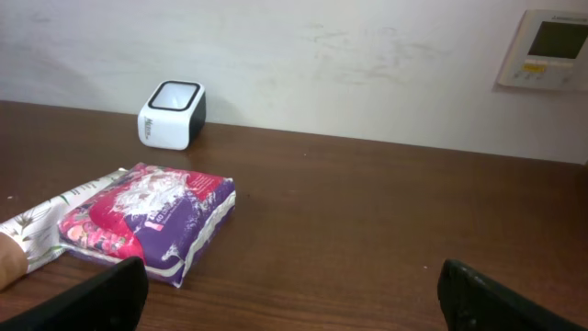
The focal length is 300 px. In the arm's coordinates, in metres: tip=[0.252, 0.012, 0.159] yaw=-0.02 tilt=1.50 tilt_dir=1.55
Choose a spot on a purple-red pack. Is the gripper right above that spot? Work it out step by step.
Purple-red pack: at (152, 219)
Going straight down, the gripper lands: below the image
Offset right in the image ≈ -0.122 m
Offset up in the image ≈ 0.148 m
Image right, in the arm's axes = (cos(yaw), sin(yaw)) = (cos(-0.02), sin(-0.02)) = (1.000, -0.020)
Image up, in the arm's axes = (-sin(yaw), cos(yaw)) = (0.020, 1.000)
Move = offset right × image right + offset up × image up = -0.122 × (1.000, -0.020) + 0.148 × (0.020, 1.000) = (-0.119, 0.150) m
Target = tip + move = (0.252, 0.012) + (-0.119, 0.150) = (0.133, 0.162) m
Length of the move = √((-0.119)² + 0.150²) = 0.191 m
Lined up (within 0.02 m)? 0.191 ≥ 0.02, so no
